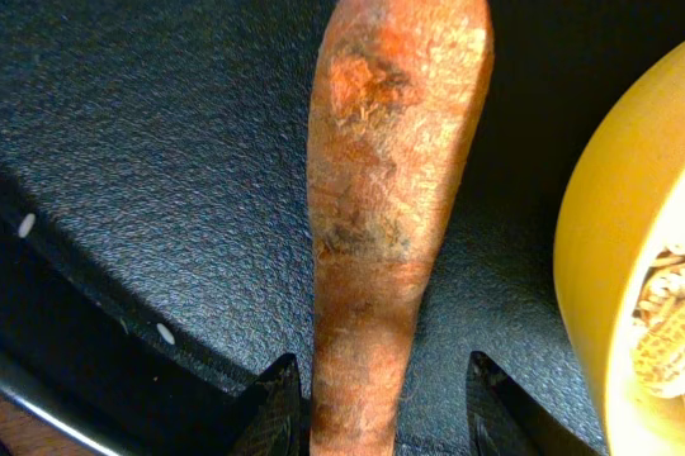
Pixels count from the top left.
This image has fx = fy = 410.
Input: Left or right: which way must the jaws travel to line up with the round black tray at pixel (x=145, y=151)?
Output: Left
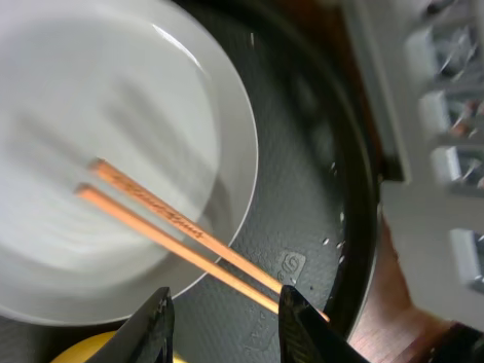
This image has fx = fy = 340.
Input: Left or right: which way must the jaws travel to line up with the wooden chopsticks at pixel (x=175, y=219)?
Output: Left
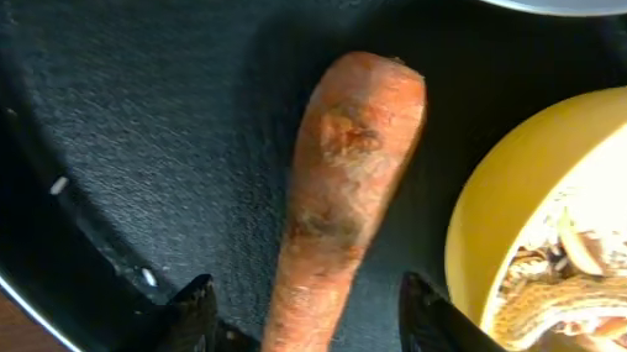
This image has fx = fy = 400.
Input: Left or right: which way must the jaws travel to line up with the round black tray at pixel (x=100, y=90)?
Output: Left
